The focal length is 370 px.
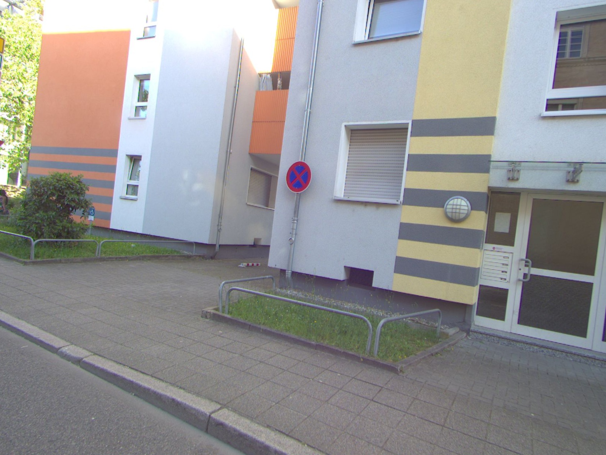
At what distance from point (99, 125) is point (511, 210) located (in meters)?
14.3

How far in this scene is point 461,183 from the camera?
19.3 feet

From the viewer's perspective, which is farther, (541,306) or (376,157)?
(376,157)

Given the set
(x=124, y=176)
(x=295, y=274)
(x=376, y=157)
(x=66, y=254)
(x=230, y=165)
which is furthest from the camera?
(x=124, y=176)

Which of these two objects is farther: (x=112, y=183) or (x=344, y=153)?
(x=112, y=183)

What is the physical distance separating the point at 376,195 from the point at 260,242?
339 inches

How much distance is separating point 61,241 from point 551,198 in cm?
1015

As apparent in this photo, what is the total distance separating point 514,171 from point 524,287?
1724 mm

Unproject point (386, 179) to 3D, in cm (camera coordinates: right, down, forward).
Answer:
(150, -84, 678)

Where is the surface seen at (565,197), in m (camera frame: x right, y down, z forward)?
(3.89, -0.42, 5.58)

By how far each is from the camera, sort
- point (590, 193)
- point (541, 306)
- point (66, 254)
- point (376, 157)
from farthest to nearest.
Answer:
1. point (66, 254)
2. point (376, 157)
3. point (541, 306)
4. point (590, 193)

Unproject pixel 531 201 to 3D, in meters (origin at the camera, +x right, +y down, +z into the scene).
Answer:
(3.52, -0.38, 5.79)

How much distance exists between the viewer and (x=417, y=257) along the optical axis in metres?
6.16

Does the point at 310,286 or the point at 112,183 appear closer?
the point at 310,286

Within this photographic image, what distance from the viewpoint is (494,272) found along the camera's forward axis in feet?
19.6

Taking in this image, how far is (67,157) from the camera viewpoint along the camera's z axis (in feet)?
49.0

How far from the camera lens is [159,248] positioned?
1144 cm

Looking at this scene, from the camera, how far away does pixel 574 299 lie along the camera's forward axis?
5.41m

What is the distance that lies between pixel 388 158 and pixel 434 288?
7.73ft

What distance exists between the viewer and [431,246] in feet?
19.9

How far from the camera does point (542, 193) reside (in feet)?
18.7

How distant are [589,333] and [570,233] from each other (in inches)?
99.1

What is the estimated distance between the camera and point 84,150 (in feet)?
47.7
